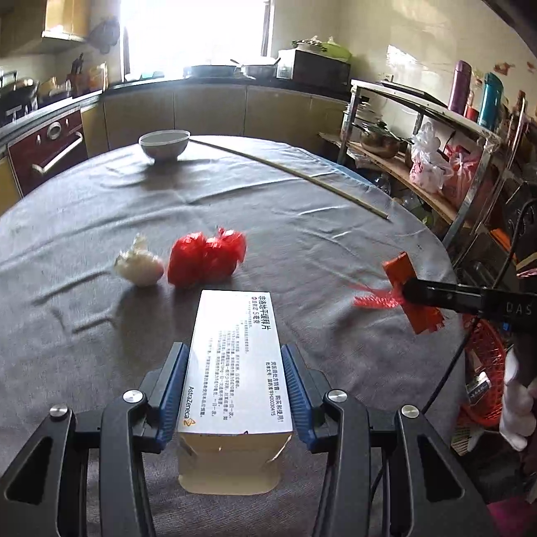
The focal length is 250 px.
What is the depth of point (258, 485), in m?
0.096
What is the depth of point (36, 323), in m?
0.220
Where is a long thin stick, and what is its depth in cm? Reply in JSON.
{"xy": [290, 174], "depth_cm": 49.4}
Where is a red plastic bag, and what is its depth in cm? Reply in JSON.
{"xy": [205, 257], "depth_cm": 24.4}
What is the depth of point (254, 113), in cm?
128.6
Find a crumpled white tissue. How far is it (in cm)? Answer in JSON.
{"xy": [139, 266], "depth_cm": 24.1}
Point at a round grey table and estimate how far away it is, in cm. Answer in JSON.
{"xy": [66, 289], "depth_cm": 25.6}
